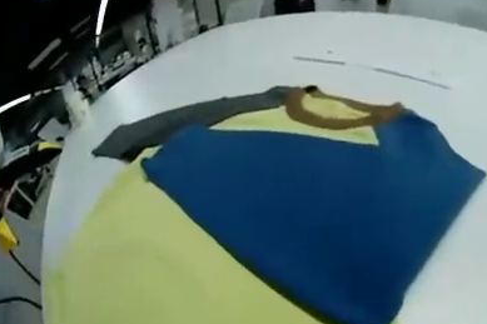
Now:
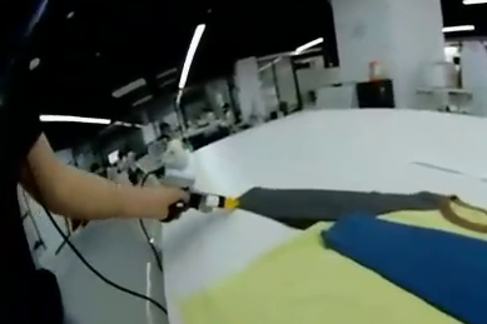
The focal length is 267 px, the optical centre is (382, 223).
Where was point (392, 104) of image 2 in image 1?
[309, 11]
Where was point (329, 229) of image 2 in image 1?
[153, 156]
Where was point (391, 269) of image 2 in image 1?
[197, 202]
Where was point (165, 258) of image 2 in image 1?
[44, 231]
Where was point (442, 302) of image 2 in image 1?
[248, 253]
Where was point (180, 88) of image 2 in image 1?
[97, 35]
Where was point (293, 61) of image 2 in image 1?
out of view
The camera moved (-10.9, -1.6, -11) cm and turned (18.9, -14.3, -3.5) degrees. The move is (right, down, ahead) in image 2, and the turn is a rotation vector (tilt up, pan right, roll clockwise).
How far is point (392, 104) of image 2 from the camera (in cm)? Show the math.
Match in image 1: (309, 11)
Lens distortion: too large to triangulate
Depth by eye ≈ 279.5 cm
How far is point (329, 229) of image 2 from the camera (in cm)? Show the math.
Match in image 1: (153, 156)
Lens distortion: too large to triangulate
Depth by eye ≈ 37.5 cm
